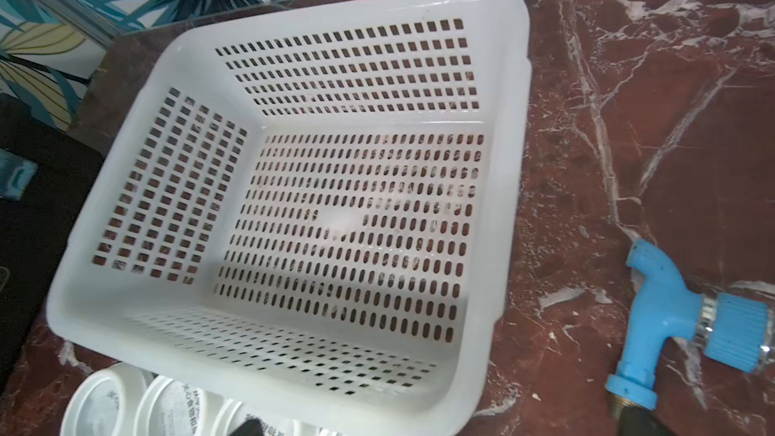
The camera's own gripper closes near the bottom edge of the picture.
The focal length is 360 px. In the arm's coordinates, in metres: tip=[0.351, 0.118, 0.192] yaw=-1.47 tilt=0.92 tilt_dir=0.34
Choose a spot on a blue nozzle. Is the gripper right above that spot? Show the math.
Blue nozzle: pixel (657, 309)
Going straight down, the gripper lands at: (520, 405)
Error right in the image ≈ 0.091 m
Error up in the image ≈ 0.052 m
Image right, in the arm's axes = (cos(yaw), sin(yaw)) = (cos(-1.47), sin(-1.47)) = (0.101, -0.995)
Image up, in the arm's axes = (-sin(yaw), cos(yaw)) = (0.995, 0.101)
Move = error right · image right + error up · image up = 0.091 · (0.101, -0.995) + 0.052 · (0.995, 0.101) = (0.061, -0.085) m
Target = tip + move = (0.351, 0.118) + (0.061, -0.085) = (0.412, 0.033) m
Distance to move = √(0.061² + (-0.085)²) = 0.105 m
Lined up (within 0.02 m)? 0.105 ≥ 0.02, so no
